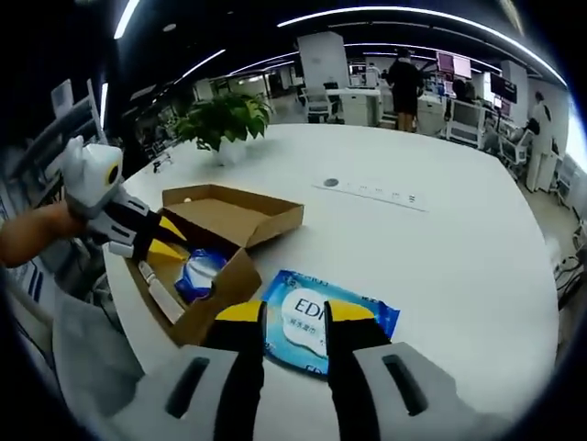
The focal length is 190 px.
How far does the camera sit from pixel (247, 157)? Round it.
30 inches.
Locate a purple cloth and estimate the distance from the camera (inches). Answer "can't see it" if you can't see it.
can't see it
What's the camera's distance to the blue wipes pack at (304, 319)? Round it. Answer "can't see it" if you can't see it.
8 inches.
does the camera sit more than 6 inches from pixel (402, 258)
Yep.
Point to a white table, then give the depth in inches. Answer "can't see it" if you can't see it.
(458, 249), 10 inches
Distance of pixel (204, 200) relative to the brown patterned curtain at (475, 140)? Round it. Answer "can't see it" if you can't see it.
can't see it
